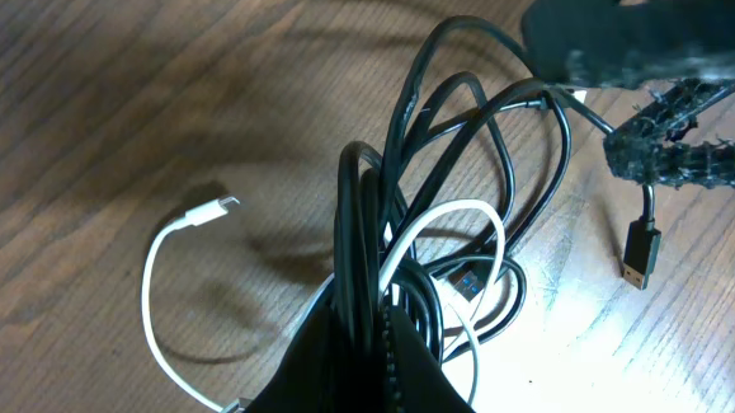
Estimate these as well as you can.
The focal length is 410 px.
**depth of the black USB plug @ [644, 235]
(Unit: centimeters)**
~23.4 cm

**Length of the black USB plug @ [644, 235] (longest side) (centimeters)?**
~3.9 cm

